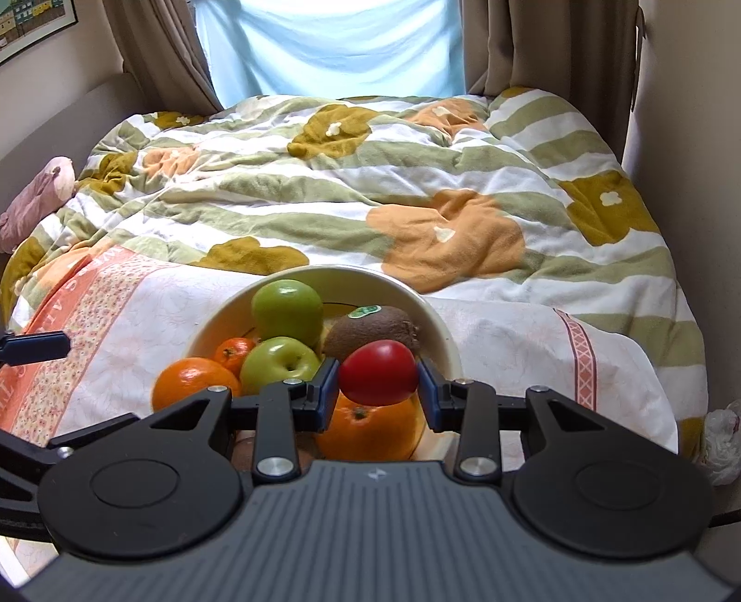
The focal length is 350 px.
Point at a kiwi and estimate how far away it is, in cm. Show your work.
Location: (371, 327)
Edge pixels: (324, 337), (417, 326)
Apparent span = sqrt((417 - 324)^2 + (337 - 326)^2) = 94 px
Actual span ≈ 6.1 cm
Depth = focal length * actual span / apparent span = 350 * 6.1 / 94 = 22.7 cm
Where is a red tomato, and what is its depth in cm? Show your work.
Location: (378, 378)
Edge pixels: (371, 342), (384, 406)
Apparent span = sqrt((384 - 371)^2 + (406 - 342)^2) = 65 px
Actual span ≈ 2.6 cm
Depth = focal length * actual span / apparent span = 350 * 2.6 / 65 = 14.0 cm
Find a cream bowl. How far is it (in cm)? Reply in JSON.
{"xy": [445, 334], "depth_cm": 21.8}
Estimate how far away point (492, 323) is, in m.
0.260
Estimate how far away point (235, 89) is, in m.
1.372
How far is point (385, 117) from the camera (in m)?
0.796
